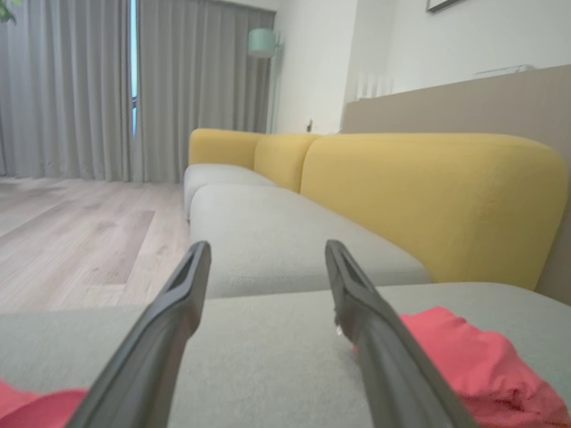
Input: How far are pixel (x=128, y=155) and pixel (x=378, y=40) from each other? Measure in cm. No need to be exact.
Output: 270 cm.
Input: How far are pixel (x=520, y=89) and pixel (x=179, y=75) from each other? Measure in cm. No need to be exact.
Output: 315 cm.
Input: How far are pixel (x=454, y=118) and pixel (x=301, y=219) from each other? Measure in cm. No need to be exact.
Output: 73 cm.
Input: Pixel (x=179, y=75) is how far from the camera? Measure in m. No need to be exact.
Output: 3.18 m.
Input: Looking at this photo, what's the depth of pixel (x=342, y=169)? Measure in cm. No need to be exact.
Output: 131 cm.
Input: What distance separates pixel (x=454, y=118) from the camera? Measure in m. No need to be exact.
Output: 1.16 m.
